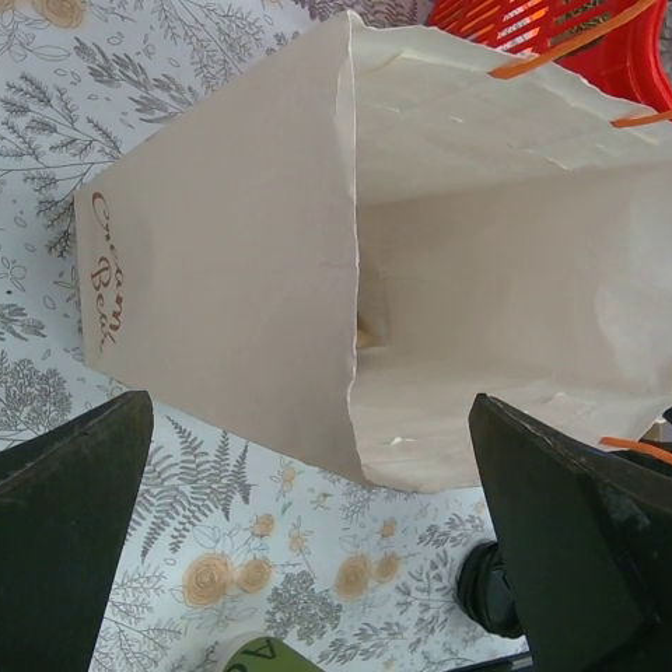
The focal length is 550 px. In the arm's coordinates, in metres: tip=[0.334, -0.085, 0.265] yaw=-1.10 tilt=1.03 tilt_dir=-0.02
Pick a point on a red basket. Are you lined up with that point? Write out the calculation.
Red basket: pixel (622, 63)
Spot straight below the gripper: (277, 401)
Error right in the image ≈ 0.193 m
Error up in the image ≈ 0.153 m
Image right, in the arm's axes = (cos(yaw), sin(yaw)) = (cos(-1.10), sin(-1.10)) = (0.454, -0.891)
Image up, in the arm's axes = (-sin(yaw), cos(yaw)) = (0.891, 0.454)
Move = error right × image right + error up × image up = 0.193 × (0.454, -0.891) + 0.153 × (0.891, 0.454) = (0.224, -0.103) m
Target = tip + move = (0.334, -0.085) + (0.224, -0.103) = (0.558, -0.188) m
Length of the move = √(0.224² + (-0.103)²) = 0.247 m
Lined up (within 0.02 m)? 0.247 ≥ 0.02, so no
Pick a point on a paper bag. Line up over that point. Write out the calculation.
Paper bag: pixel (515, 244)
Spot straight below the gripper: (277, 401)
Error right in the image ≈ 0.185 m
Error up in the image ≈ 0.070 m
Image right, in the arm's axes = (cos(yaw), sin(yaw)) = (cos(-1.10), sin(-1.10)) = (0.454, -0.891)
Image up, in the arm's axes = (-sin(yaw), cos(yaw)) = (0.891, 0.454)
Move = error right × image right + error up × image up = 0.185 × (0.454, -0.891) + 0.070 × (0.891, 0.454) = (0.146, -0.133) m
Target = tip + move = (0.334, -0.085) + (0.146, -0.133) = (0.480, -0.218) m
Length of the move = √(0.146² + (-0.133)²) = 0.197 m
Lined up before the move (within 0.02 m)? 0.197 ≥ 0.02, so no
